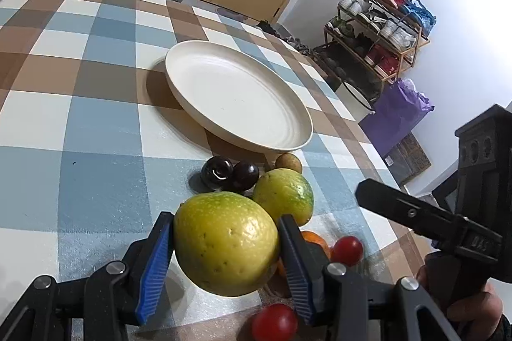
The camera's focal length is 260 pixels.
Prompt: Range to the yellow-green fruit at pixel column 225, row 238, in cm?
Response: 9.5

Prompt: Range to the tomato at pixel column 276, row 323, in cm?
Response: 12.9

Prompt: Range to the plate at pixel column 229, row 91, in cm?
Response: 31.7

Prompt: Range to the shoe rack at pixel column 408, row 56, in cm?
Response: 124.3

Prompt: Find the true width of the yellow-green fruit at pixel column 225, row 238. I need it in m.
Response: 0.045

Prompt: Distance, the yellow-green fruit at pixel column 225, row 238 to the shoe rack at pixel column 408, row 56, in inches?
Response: 69.1

